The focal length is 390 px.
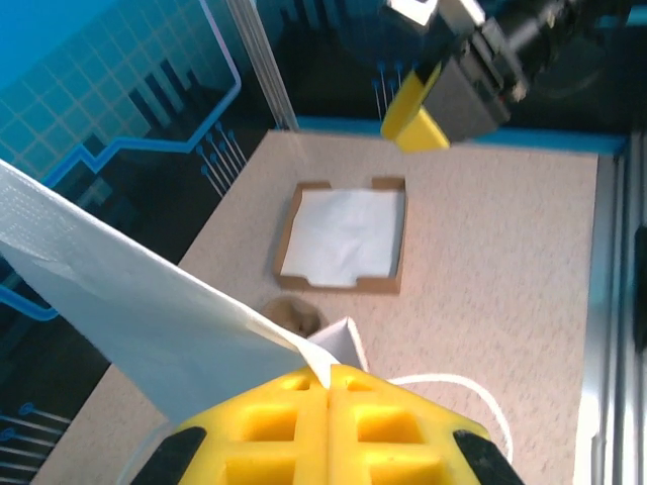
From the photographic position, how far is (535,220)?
647 millimetres

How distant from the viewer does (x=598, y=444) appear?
45.2 cm

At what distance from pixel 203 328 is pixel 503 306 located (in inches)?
22.06

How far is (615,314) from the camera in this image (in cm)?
53.2

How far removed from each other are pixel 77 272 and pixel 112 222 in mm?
616

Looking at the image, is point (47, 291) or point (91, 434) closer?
point (47, 291)

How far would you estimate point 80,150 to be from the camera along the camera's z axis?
585 mm

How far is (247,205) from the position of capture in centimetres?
84.6

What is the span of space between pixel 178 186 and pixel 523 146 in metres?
0.677

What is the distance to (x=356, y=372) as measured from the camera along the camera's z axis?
0.278 ft

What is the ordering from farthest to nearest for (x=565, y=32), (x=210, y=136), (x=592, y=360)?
(x=210, y=136), (x=592, y=360), (x=565, y=32)

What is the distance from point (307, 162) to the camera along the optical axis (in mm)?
880

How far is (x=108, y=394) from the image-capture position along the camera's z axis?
0.655 metres

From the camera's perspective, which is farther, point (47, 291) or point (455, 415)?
point (47, 291)

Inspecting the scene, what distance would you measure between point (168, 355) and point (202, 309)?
3.5 centimetres

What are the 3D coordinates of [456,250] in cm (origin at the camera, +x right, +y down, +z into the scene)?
(22.1, 1.3, 65.2)

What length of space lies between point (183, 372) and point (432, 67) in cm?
32.8

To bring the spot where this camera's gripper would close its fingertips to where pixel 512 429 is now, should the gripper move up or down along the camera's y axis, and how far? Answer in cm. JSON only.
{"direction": "down", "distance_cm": 19.8}

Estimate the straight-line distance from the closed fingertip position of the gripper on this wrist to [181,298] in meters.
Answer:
0.043

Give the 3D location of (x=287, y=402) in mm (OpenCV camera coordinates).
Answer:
(-7, 29, 71)

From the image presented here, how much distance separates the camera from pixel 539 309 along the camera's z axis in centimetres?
56.0

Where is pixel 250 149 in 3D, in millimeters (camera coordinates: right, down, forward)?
(-174, -221, 937)

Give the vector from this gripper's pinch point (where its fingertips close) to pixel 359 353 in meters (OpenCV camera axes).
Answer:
(0.028, 0.056, 0.225)

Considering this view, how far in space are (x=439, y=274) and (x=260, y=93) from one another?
0.602 meters

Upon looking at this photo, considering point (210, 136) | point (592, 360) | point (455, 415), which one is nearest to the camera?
point (455, 415)

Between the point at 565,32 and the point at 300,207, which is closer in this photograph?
the point at 565,32

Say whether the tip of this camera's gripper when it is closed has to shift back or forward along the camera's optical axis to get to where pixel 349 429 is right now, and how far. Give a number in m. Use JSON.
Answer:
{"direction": "back", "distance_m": 0.030}
